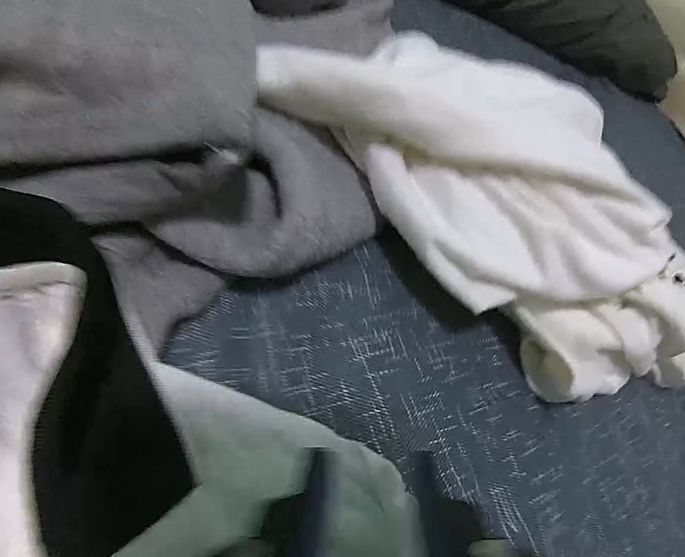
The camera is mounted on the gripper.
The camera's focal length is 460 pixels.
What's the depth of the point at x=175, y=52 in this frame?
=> 0.145 meters
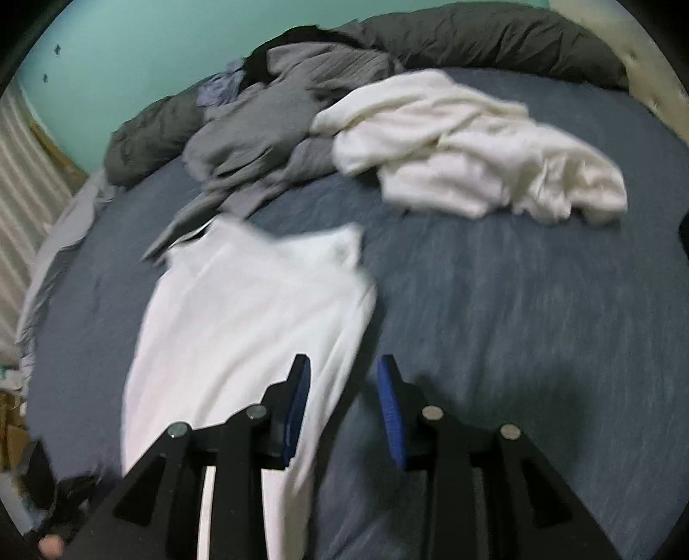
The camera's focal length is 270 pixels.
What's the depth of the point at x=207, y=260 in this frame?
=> 0.238 meters
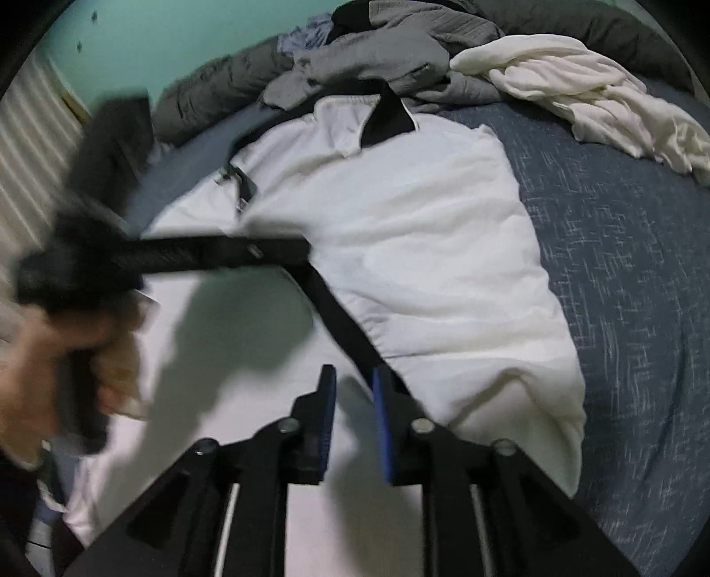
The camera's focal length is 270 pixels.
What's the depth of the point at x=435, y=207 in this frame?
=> 0.150 meters
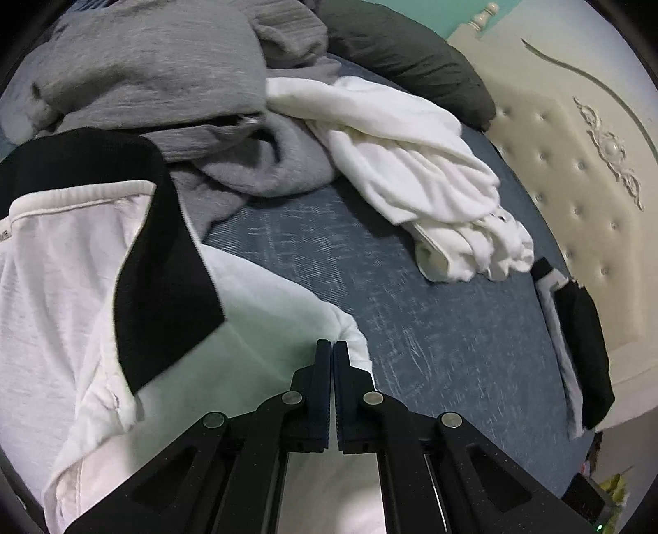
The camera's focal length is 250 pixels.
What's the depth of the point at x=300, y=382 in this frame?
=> 0.088 meters
